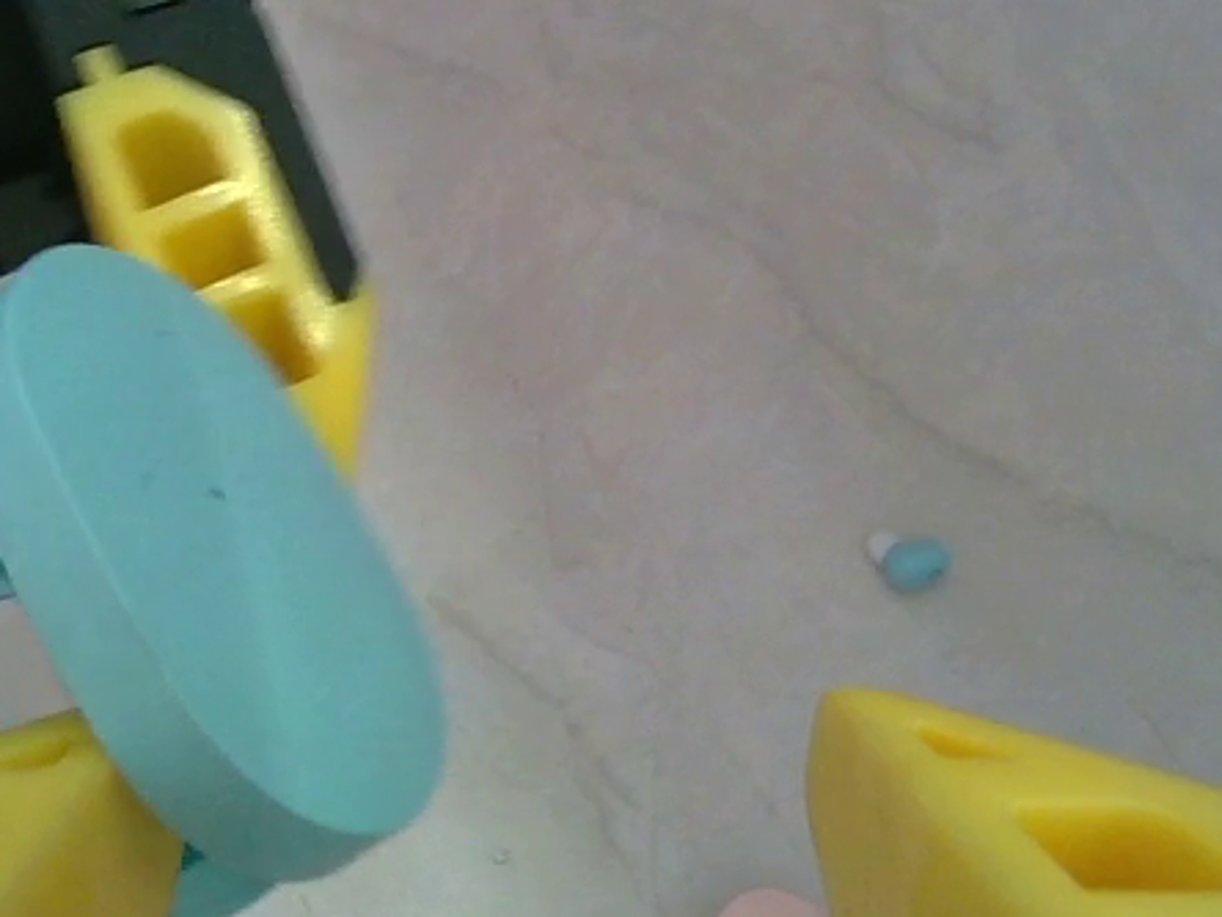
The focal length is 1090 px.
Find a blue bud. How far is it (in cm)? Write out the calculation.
Pixel: (909, 563)
Endpoints: (871, 563), (950, 563)
Span in pixels = 950 − 871 = 79 px
Real span ≈ 2.7 cm
Distance from the camera = focal length × real span ÷ span in pixels = 1090 × 2.7 ÷ 79 = 37.3 cm
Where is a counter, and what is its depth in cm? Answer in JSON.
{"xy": [849, 92], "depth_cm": 49.9}
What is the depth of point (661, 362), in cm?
44.8
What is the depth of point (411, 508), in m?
0.436
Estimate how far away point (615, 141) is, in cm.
50.7
